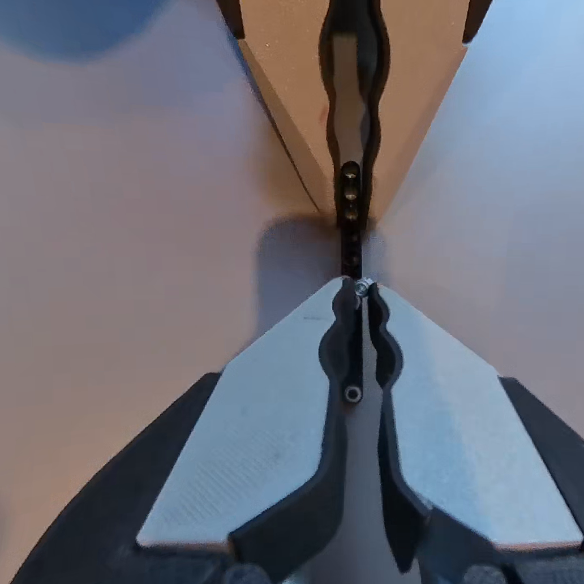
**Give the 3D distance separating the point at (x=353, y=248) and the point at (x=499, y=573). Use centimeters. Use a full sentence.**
distance from the point at (x=353, y=248) to the point at (x=499, y=573) is roughly 12.3 centimeters

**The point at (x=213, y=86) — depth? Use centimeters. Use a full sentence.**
The point at (x=213, y=86) sits 19.0 centimeters from the camera.

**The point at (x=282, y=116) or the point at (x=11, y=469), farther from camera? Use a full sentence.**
As for the point at (x=282, y=116) and the point at (x=11, y=469), the farther away is the point at (x=11, y=469).

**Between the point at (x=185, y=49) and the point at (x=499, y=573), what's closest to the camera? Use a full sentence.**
Of the point at (x=185, y=49) and the point at (x=499, y=573), the shallower in depth is the point at (x=499, y=573).

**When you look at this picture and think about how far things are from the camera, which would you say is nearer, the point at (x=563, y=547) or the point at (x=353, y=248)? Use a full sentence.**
From the camera's viewpoint, the closer of the point at (x=563, y=547) and the point at (x=353, y=248) is the point at (x=563, y=547).

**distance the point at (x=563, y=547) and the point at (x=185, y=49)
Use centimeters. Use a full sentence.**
The straight-line distance between the point at (x=563, y=547) and the point at (x=185, y=49) is 20.3 centimeters.

